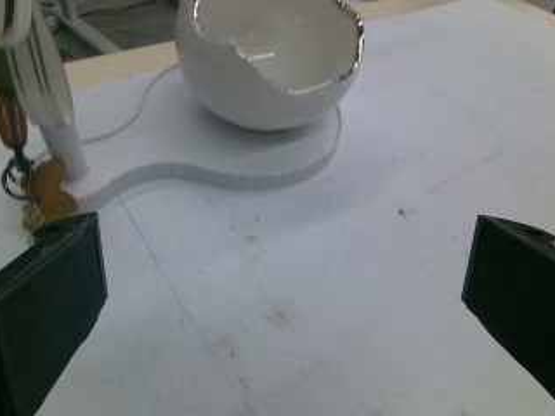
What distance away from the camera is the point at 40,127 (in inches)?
8.14

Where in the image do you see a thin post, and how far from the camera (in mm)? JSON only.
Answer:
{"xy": [56, 122], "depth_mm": 203}

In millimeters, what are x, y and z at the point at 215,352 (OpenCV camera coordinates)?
(-32, 75, 192)

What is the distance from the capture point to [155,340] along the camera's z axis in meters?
0.190

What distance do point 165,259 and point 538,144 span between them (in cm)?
35.7

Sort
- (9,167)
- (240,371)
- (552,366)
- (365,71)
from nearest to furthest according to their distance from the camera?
(552,366) → (240,371) → (9,167) → (365,71)

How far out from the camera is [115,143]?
263 mm

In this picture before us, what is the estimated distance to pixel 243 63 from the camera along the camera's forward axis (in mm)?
224

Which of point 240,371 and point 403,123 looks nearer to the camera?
point 240,371

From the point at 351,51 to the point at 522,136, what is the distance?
8.29 inches

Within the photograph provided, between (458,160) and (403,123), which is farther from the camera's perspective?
(403,123)

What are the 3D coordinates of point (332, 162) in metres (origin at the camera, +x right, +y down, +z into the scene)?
(0.043, -0.037, 0.306)

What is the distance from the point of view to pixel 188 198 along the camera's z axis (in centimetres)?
25.7

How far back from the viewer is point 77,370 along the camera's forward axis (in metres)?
0.173

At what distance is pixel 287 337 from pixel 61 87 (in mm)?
183

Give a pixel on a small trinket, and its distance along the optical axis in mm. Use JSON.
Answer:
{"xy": [39, 186], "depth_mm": 212}

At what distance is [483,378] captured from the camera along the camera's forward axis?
209 millimetres

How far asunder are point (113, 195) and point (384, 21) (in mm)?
446

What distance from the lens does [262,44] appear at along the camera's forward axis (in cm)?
31.6
